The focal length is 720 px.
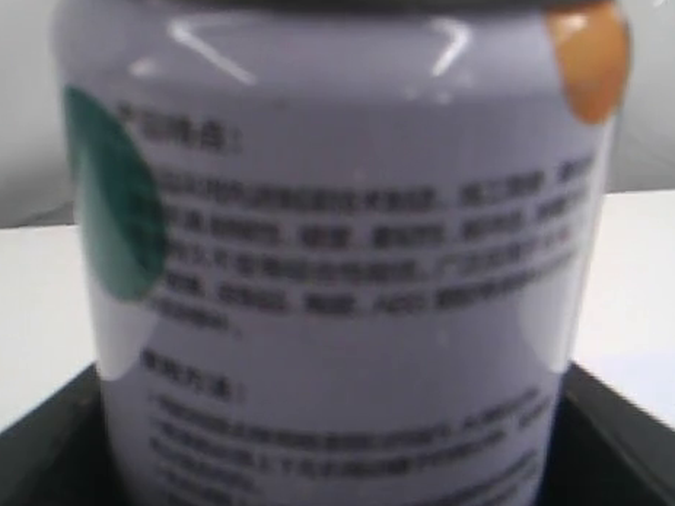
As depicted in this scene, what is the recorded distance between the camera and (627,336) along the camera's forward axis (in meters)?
0.58

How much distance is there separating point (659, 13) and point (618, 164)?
0.17 m

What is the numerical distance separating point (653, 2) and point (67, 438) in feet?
2.23

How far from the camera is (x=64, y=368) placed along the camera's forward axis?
505 millimetres

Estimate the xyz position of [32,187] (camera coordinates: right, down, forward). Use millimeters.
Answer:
(-286, -62, 669)

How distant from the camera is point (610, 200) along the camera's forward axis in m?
0.73

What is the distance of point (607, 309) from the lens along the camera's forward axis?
0.60 meters

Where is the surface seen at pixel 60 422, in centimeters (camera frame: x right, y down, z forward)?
(-3.4, 2.1, 8.8)

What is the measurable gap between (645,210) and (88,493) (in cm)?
71.6

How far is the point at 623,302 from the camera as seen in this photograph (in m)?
0.61

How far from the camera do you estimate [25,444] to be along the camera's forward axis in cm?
8.3

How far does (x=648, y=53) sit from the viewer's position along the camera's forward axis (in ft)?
2.28

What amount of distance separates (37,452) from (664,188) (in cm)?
83.8

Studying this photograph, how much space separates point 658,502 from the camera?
0.08m

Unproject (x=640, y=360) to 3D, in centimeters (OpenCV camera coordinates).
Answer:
(22.9, 8.1, 55.5)

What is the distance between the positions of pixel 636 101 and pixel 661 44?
6.3 cm

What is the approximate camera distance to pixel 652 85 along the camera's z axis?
723 millimetres

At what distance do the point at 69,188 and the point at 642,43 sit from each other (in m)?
0.56
